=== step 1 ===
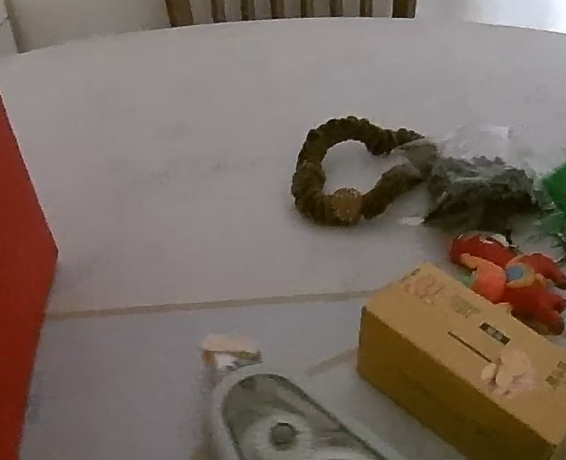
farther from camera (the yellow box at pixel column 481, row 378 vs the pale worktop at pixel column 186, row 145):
The pale worktop
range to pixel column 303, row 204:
24 centimeters
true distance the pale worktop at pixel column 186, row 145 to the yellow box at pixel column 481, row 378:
20 centimeters
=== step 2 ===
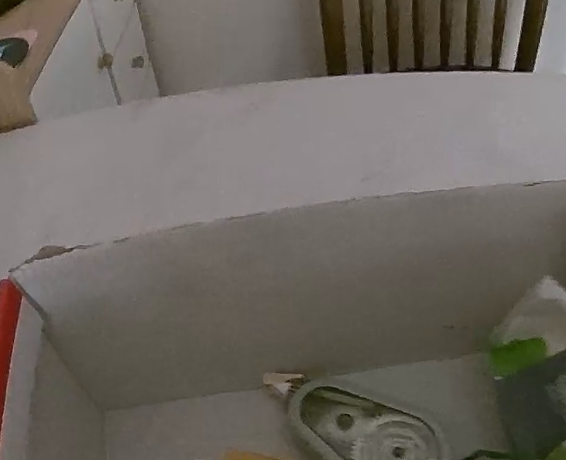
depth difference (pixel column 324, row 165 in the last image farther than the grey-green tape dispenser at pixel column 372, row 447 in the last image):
16 centimeters
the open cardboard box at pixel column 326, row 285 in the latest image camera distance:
24 centimeters
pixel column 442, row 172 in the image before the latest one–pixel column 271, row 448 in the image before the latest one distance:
14 centimeters
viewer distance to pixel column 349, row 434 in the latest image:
24 centimeters
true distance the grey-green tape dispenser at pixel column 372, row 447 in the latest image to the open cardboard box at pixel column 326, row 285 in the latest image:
7 centimeters
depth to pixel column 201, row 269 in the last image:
22 centimeters
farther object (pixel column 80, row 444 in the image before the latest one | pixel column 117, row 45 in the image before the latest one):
Pixel column 117, row 45 in the image before the latest one
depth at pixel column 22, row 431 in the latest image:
18 centimeters
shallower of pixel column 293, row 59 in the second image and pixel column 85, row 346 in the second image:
Pixel column 85, row 346 in the second image
